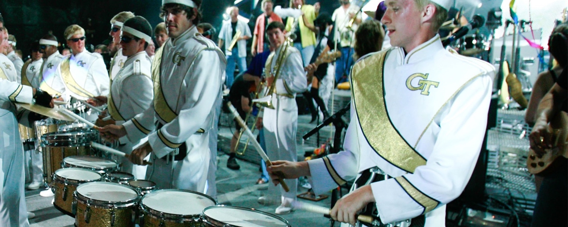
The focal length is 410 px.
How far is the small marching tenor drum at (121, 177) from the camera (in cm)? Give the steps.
Edges: (105, 174), (134, 179)
Real size ≈ 18.6 cm
Size in pixels = sqrt((134 - 105)^2 + (179 - 174)^2) = 29 px
Depth = focal length * real size / size in pixels = 410 * 18.6 / 29 = 263.0 cm
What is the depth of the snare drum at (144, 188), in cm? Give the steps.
Edges: (127, 184), (156, 186)
Real size ≈ 17.0 cm
Size in pixels = sqrt((156 - 127)^2 + (186 - 184)^2) = 29 px
Depth = focal length * real size / size in pixels = 410 * 17.0 / 29 = 240.3 cm
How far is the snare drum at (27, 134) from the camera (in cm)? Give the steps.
Edges: (23, 124), (23, 142)
Real size ≈ 19.9 cm
Size in pixels = 142 - 124 = 18 px
Depth = focal length * real size / size in pixels = 410 * 19.9 / 18 = 453.3 cm
